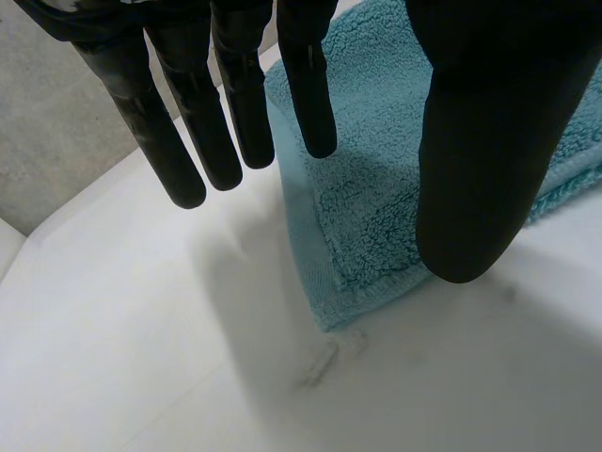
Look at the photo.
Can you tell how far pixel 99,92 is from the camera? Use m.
0.546m
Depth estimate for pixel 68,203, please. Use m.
0.557m
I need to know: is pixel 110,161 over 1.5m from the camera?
no
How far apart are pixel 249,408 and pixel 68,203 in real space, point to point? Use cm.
56.2cm
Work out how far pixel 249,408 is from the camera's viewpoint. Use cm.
12.0cm
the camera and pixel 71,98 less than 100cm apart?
yes
